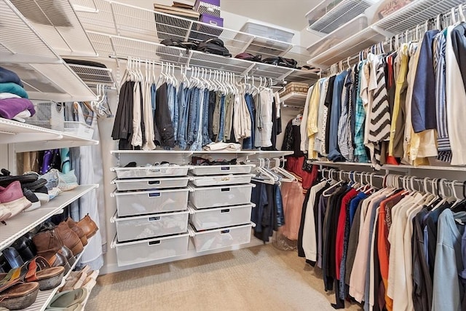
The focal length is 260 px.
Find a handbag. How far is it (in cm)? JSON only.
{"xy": [179, 44], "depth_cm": 192.8}
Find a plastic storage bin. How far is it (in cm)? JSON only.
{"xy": [151, 171], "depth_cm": 179.0}
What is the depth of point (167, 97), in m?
1.867
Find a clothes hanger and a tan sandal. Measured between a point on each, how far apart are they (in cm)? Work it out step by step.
Clothes hanger: pixel (440, 194), depth ≈ 143.7 cm
Tan sandal: pixel (44, 273), depth ≈ 104.8 cm
Offset across the image ≈ 194.2 cm
Depth offset = 143.7 - 104.8 = 38.9 cm
Total distance = √(offset across the image² + depth offset²) = √(194.2² + 38.9²) = 198.1 cm
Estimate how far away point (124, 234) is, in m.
1.760
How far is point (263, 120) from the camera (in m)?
2.163
